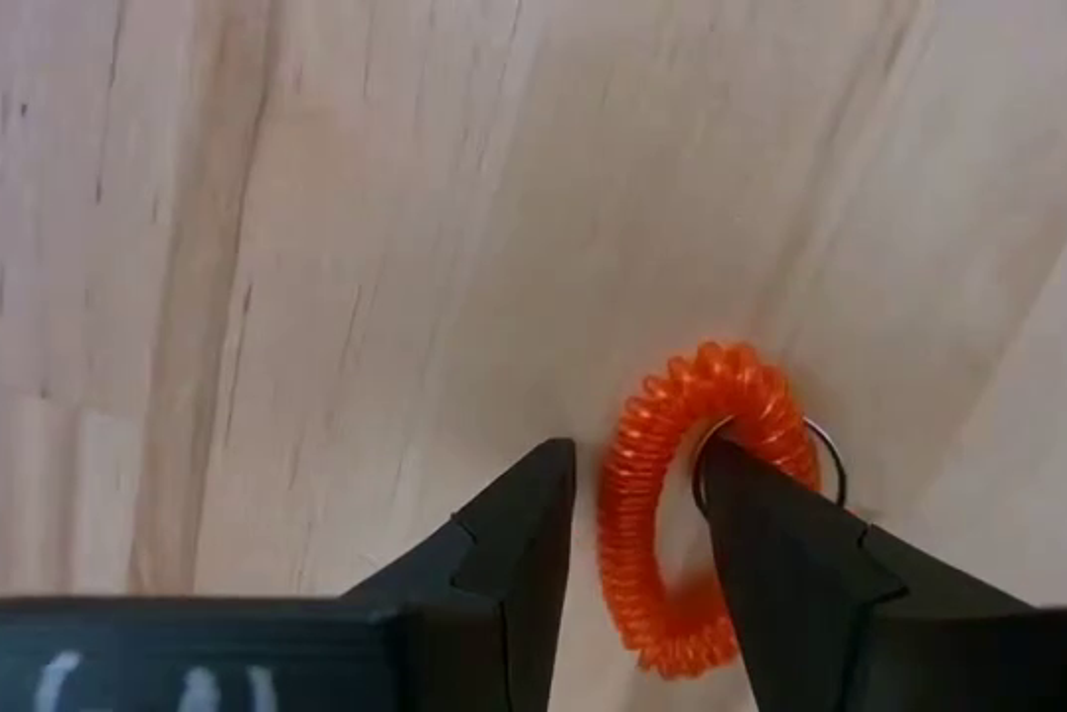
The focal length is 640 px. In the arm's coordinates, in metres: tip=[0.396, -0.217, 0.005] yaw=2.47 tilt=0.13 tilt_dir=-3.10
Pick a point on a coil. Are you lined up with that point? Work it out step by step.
Coil: pixel (627, 493)
Spot straight below the gripper: (650, 474)
Offset right in the image ≈ -0.005 m
Offset up in the image ≈ 0.000 m
Image right, in the arm's axes = (cos(yaw), sin(yaw)) = (cos(2.47), sin(2.47)) = (-0.783, 0.622)
Image up, in the arm's axes = (-sin(yaw), cos(yaw)) = (-0.622, -0.783)
Move = offset right × image right + offset up × image up = -0.005 × (-0.783, 0.622) + 0.000 × (-0.622, -0.783) = (0.004, -0.003) m
Target = tip + move = (0.396, -0.217) + (0.004, -0.003) = (0.400, -0.220) m
Distance to move = √(0.004² + (-0.003)²) = 0.005 m
Lined up (within 0.02 m)? 0.005 < 0.02, so yes
